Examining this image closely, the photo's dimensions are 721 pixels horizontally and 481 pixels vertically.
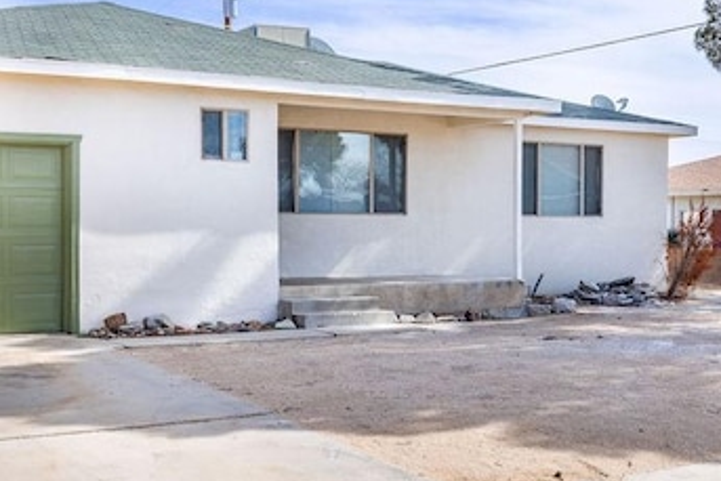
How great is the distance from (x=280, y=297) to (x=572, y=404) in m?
6.22

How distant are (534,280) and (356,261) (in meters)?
3.47

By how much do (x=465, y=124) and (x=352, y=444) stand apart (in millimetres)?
9998

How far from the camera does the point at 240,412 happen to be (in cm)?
739

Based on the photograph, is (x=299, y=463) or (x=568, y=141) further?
(x=568, y=141)

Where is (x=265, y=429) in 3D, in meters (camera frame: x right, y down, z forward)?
(-0.64, 1.29, 6.86)

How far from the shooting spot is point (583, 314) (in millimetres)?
15178

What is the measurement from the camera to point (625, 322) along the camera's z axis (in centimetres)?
1383

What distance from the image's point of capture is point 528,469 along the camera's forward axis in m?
5.90

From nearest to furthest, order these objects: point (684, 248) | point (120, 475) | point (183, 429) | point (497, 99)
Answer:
point (120, 475) < point (183, 429) < point (497, 99) < point (684, 248)

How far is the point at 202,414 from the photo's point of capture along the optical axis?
730cm

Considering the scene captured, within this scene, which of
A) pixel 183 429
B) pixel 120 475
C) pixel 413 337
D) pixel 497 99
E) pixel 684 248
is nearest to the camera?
pixel 120 475

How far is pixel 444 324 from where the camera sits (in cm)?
1380

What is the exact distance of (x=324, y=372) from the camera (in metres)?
9.28

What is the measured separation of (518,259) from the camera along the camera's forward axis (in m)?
15.6

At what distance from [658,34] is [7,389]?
16.8 meters

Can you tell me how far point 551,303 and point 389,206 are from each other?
9.66 ft

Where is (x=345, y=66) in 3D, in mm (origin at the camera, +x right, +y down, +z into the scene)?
(-219, -2619, 15096)

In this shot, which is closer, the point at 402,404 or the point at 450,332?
the point at 402,404

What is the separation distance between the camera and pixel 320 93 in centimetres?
1306

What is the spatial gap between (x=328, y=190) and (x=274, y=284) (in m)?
2.39

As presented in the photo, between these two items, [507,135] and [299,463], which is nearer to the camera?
[299,463]

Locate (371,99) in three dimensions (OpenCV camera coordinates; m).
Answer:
(0.14, -1.91, 13.62)
